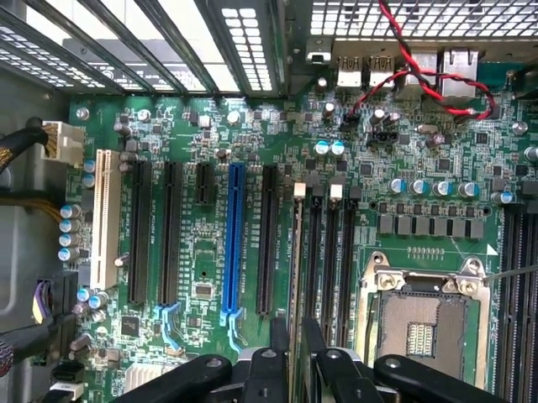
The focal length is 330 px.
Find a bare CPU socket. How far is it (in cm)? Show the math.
Pixel: (423, 323)
Edges: (357, 315), (489, 323)
Span in the image = sqrt((489 - 357)^2 + (323 - 315)^2) = 132 px
Actual span ≈ 7.8 cm
Depth = focal length * actual span / span in the image = 330 * 7.8 / 132 = 19.5 cm
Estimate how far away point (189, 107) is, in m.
0.211
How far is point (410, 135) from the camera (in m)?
0.200
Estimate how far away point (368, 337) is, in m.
0.201
